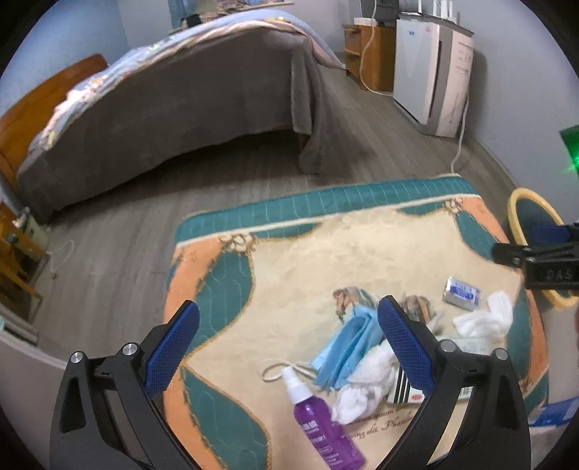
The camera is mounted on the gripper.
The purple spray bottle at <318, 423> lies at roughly 0.14 m from the camera.
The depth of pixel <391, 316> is 0.09 m.
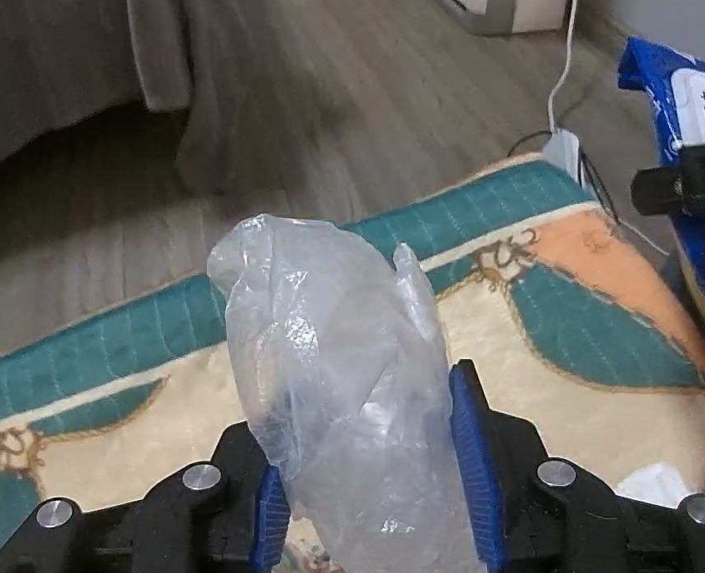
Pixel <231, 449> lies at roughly 0.09 m from the camera.
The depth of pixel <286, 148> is 0.73 m.
